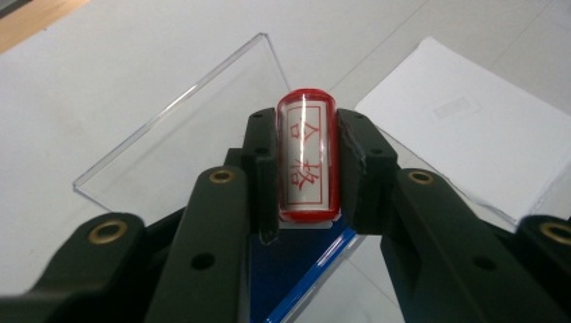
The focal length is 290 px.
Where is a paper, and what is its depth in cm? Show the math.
Pixel: (478, 128)
Edge pixels: (401, 64), (552, 183)
Size in the image = sqrt((552 - 401)**2 + (183 - 64)**2) = 192 px
Physical size ~ 15.1 cm
Depth = focal length * physical size / size in the image = 290 * 15.1 / 192 = 22.8 cm
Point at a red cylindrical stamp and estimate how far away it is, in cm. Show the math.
Pixel: (307, 164)
Edge pixels: (306, 89), (310, 221)
Size in the image = sqrt((310 - 306)**2 + (221 - 89)**2) = 132 px
Physical size ~ 4.8 cm
Depth = focal length * physical size / size in the image = 290 * 4.8 / 132 = 10.5 cm
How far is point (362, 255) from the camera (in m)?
0.21
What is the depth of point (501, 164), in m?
0.23
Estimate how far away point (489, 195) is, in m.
0.22
